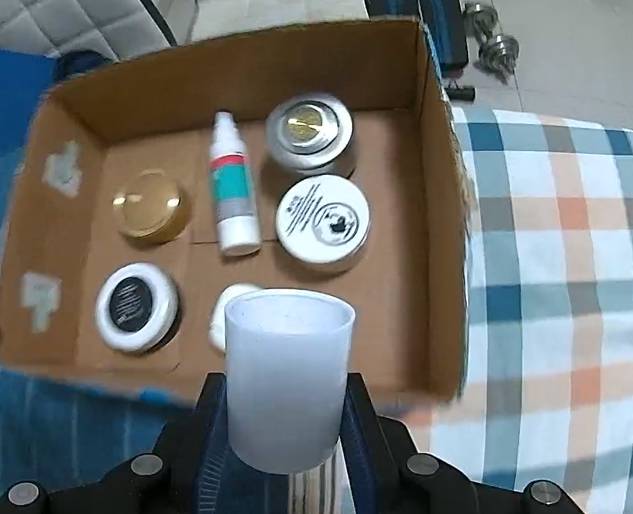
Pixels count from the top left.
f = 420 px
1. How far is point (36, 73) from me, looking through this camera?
28.0 inches
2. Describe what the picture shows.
A gripper with black fingers holds a translucent white cup in front of an open cardboard box containing several jars, round containers and a small bottle, with a plaid cloth to the right.
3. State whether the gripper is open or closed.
The gripper is partly open, with its fingers on either side of a white cup.
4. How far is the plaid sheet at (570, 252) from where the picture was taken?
12.0 inches
